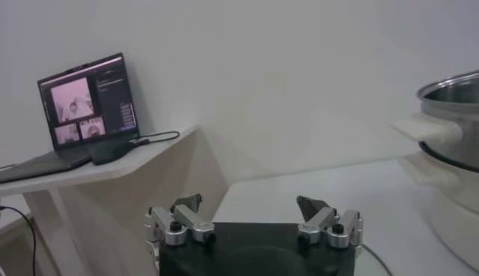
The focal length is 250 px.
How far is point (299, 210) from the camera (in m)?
0.54
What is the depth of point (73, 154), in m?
0.66
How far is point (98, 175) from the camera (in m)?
0.45
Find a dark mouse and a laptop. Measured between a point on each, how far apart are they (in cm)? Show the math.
Dark mouse: pixel (108, 151), depth ~ 52.1 cm
Laptop: pixel (85, 94), depth ~ 79.5 cm
Gap across the image ~ 28.3 cm
Depth gap = 79.5 - 52.1 = 27.4 cm
Straight-line distance = sqrt(gap across the image**2 + depth gap**2) = sqrt(28.3**2 + 27.4**2) = 39.4 cm
